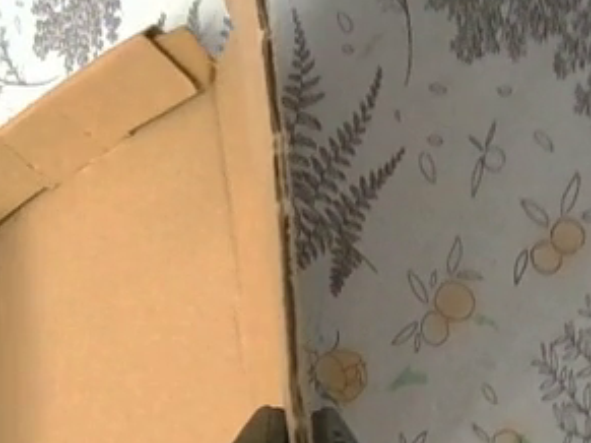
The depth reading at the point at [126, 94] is 12.4 inches.
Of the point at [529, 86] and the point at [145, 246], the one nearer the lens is the point at [529, 86].
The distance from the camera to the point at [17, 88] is 15.4 inches.
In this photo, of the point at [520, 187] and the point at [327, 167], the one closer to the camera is the point at [520, 187].
